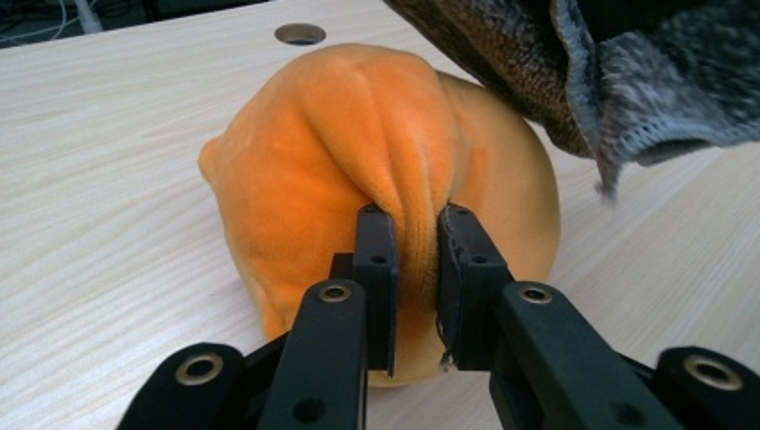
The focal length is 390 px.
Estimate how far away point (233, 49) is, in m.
0.350
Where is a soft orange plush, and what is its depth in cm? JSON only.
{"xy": [362, 129], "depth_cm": 9.1}
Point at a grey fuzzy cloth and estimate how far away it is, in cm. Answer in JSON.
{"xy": [640, 94], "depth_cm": 11.6}
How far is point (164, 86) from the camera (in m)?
0.303
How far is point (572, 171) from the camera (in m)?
0.278
